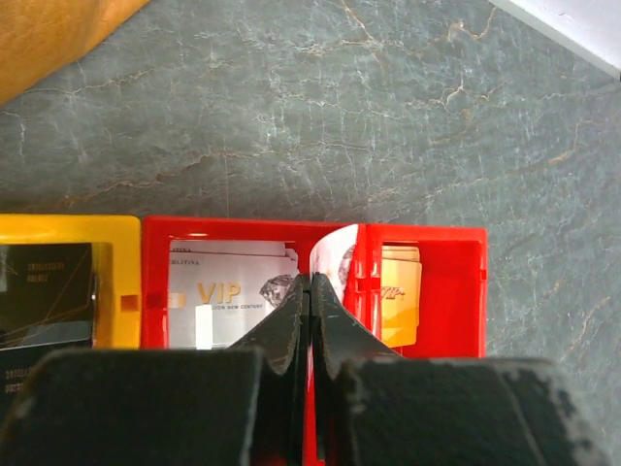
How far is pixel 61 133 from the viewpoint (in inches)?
7.98

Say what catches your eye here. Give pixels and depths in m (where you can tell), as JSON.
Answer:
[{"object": "yellow bin", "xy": [68, 227], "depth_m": 0.138}, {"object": "dark card", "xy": [49, 291], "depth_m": 0.184}, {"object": "thin pale credit card", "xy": [336, 254]}, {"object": "light grey VIP card", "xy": [225, 289], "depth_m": 0.227}]

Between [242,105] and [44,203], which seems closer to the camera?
[44,203]

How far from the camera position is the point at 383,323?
0.295 meters

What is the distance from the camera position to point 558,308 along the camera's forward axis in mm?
518

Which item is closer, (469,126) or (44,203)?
(44,203)

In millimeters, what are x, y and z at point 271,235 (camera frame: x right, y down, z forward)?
(-22, 1, 189)

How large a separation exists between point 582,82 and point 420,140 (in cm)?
38.5

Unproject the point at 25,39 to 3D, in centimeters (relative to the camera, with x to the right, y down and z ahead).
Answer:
(-11.8, -7.9, 15.3)

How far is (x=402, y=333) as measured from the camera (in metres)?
0.307

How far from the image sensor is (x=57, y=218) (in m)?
0.136

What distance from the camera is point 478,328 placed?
286mm

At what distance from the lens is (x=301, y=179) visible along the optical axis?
0.939 feet

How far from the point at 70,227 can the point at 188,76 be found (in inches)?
5.56

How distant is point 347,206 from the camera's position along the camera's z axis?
31.1cm

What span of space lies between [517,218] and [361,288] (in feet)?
1.075

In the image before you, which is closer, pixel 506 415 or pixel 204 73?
pixel 506 415

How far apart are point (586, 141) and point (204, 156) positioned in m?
0.585
